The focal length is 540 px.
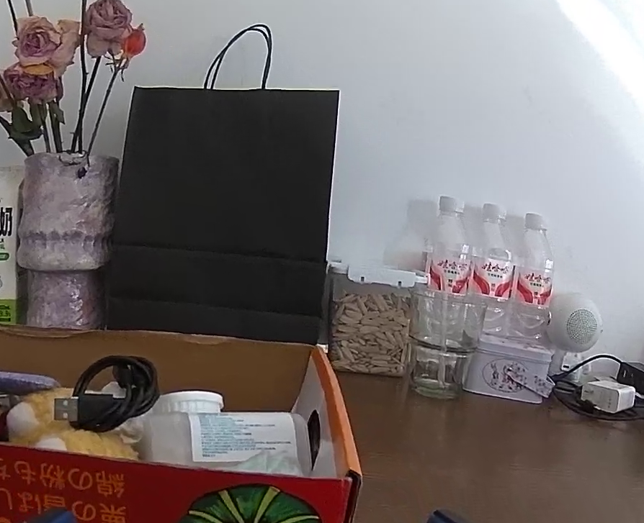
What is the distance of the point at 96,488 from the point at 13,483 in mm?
37

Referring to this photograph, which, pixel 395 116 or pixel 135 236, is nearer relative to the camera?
pixel 135 236

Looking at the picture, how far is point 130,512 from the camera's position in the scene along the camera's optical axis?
6.95 inches

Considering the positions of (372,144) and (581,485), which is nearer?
(581,485)

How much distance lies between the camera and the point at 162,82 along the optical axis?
69.4 centimetres

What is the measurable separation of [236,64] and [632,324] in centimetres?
67.8

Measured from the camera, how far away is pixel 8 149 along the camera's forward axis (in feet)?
2.30

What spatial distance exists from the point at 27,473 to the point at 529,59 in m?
0.78

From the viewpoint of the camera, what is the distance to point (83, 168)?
591mm

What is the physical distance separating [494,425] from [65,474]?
16.46 inches

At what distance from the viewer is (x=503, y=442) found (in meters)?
0.44

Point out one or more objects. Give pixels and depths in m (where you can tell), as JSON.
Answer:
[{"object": "coiled black USB cable", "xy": [115, 396]}, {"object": "clear plastic bottle", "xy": [230, 436]}, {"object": "yellow plush toy", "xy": [79, 429], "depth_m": 0.232}, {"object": "black paper bag", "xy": [223, 213], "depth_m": 0.604}]

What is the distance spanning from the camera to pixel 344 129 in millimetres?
705

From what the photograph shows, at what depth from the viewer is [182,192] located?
60.5cm

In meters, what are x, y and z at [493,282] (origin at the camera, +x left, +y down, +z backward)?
(-0.221, 0.019, -0.670)

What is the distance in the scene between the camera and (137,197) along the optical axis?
0.60m

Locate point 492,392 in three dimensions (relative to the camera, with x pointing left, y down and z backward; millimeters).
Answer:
(-200, 143, -587)

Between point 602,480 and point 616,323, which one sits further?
point 616,323
